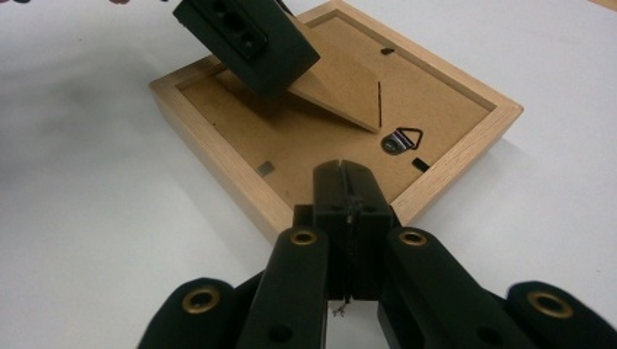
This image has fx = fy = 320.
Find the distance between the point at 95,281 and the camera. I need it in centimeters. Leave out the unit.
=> 12
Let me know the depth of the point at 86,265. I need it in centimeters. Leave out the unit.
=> 12
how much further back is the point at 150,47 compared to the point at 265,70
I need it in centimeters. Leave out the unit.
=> 11
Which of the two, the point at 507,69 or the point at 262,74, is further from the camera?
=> point at 507,69
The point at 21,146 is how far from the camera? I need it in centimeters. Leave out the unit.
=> 16
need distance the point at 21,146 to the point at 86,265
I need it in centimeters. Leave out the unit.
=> 8
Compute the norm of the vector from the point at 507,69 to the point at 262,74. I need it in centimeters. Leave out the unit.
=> 18
